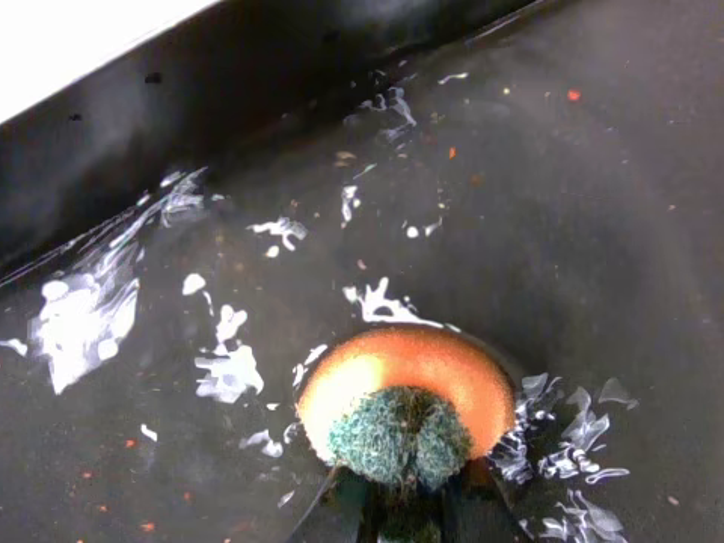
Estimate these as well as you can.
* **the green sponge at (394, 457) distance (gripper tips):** 2.1 centimeters
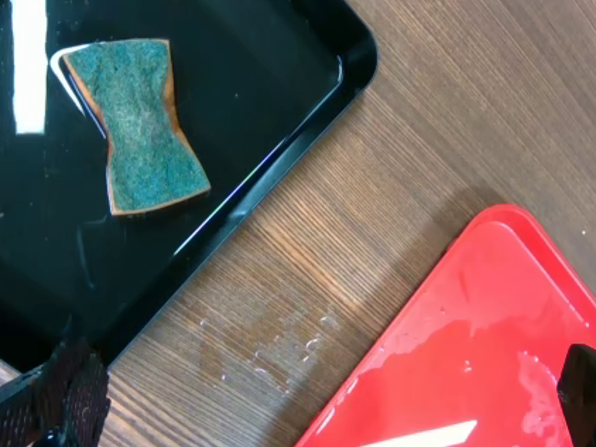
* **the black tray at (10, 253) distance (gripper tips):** 23.5 centimeters
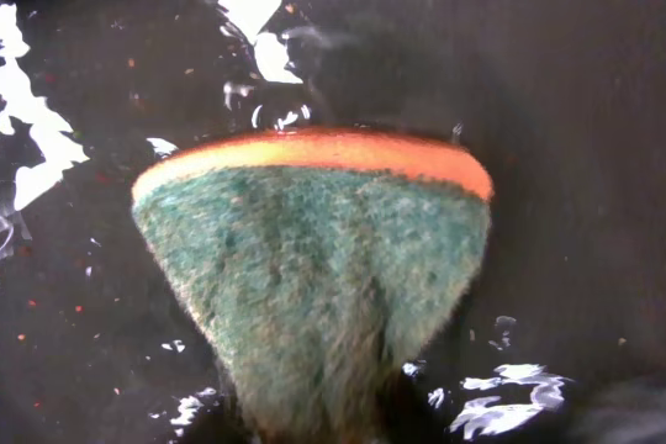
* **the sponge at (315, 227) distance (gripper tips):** 3.9 centimeters
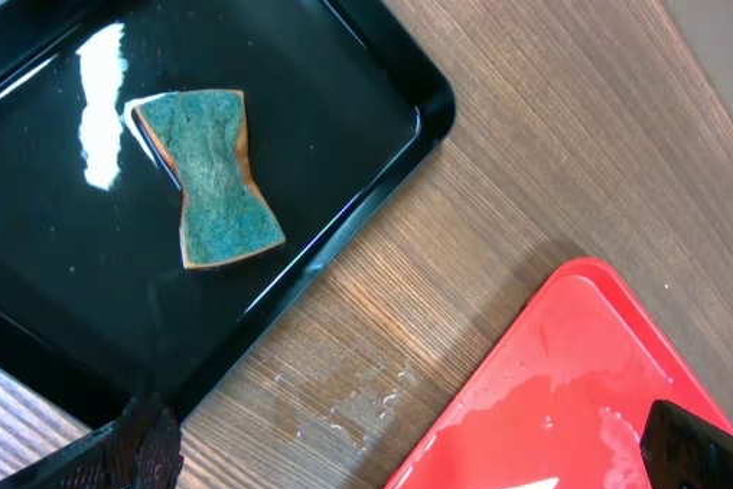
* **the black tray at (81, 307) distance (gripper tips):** 23.5 centimeters
